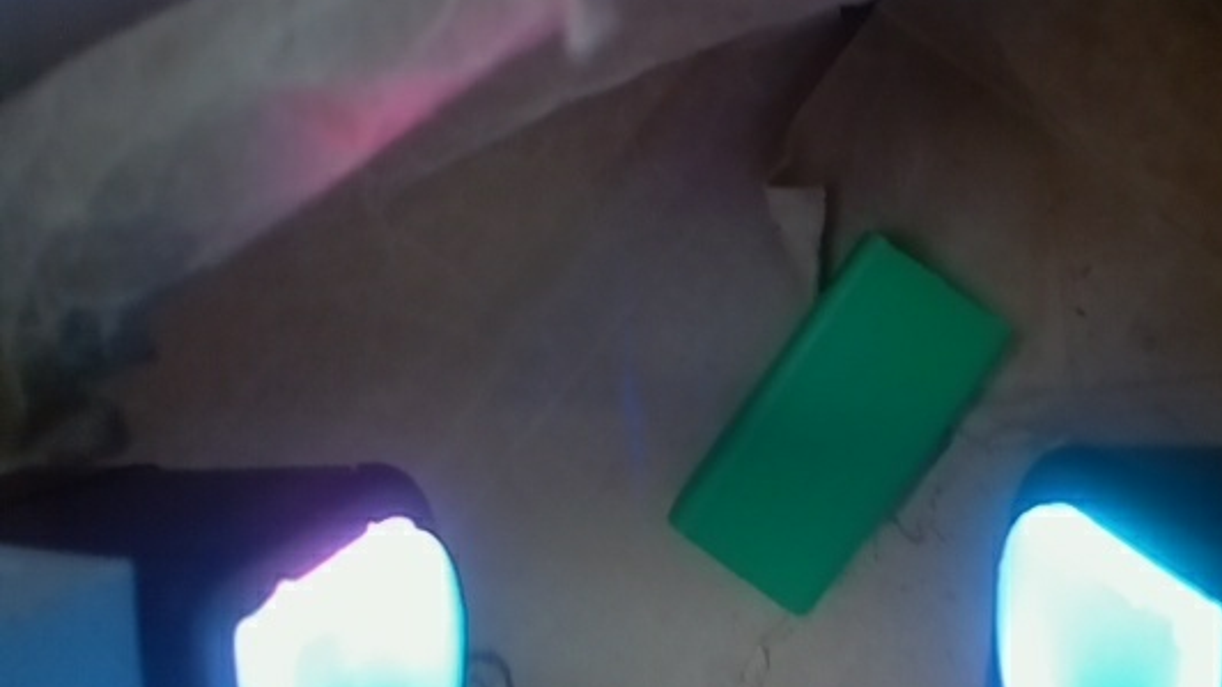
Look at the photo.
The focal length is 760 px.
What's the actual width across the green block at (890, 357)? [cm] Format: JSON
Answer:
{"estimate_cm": 3.0}
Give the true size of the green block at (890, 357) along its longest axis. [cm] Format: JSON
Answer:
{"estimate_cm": 6.0}
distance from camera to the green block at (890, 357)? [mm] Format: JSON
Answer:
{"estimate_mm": 126}
